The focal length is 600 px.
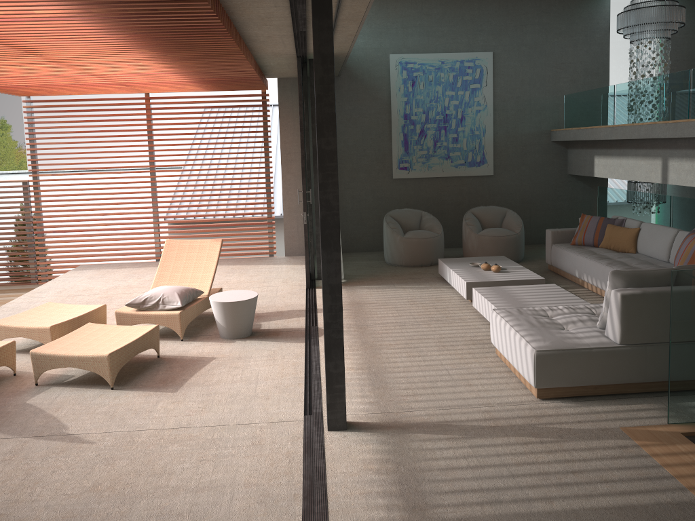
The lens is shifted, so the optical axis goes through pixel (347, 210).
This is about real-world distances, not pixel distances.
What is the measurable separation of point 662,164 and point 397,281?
3651 mm

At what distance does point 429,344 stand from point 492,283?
161cm

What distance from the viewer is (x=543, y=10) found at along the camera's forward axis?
9994 mm

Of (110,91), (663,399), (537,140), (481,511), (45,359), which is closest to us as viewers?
(481,511)

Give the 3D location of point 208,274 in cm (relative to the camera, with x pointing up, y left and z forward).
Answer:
(-70, 151, 651)

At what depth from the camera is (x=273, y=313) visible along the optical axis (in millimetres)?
6665

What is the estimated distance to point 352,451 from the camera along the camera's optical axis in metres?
3.55

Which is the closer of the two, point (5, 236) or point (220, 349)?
point (220, 349)

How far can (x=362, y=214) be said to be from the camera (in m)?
10.2

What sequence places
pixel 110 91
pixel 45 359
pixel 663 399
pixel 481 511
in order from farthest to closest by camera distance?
1. pixel 110 91
2. pixel 45 359
3. pixel 663 399
4. pixel 481 511

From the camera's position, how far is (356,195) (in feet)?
33.2

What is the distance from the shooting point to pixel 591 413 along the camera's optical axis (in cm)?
394

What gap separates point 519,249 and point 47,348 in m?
6.41

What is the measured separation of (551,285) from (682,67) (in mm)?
6142

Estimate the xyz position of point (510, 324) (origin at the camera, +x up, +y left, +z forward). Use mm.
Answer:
(-879, -1248, 4606)

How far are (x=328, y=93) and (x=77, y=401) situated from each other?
9.72ft

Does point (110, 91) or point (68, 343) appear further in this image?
point (110, 91)

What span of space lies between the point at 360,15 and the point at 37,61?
336 centimetres

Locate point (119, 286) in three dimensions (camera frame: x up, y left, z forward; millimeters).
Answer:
(-1052, 3134, 8254)

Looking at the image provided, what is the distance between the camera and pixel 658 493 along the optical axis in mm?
3029

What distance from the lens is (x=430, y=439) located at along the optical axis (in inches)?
144

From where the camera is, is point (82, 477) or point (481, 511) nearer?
point (481, 511)

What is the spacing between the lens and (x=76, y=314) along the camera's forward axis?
19.1 ft
